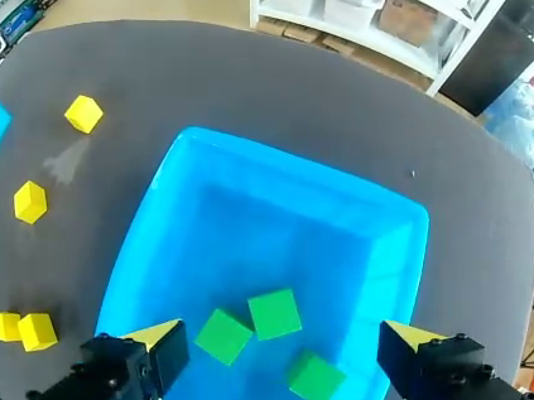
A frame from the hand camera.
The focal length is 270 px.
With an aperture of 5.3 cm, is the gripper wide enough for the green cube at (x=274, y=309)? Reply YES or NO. YES
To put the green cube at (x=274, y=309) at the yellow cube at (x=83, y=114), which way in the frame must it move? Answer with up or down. Up
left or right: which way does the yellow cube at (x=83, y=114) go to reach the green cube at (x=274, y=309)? Right
